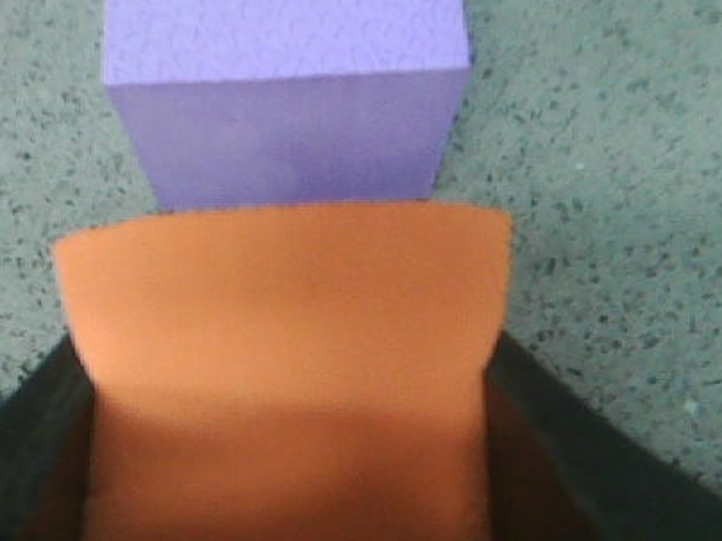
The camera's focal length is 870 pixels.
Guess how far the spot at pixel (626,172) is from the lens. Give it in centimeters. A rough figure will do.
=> 20 cm
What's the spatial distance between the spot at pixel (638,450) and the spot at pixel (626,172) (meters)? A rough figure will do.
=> 0.12 m
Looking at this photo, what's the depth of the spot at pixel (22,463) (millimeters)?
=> 84 mm
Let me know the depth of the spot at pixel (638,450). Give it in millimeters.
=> 90 mm
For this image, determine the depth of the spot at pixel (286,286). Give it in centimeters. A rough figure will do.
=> 10 cm
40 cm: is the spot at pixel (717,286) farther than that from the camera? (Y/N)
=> N
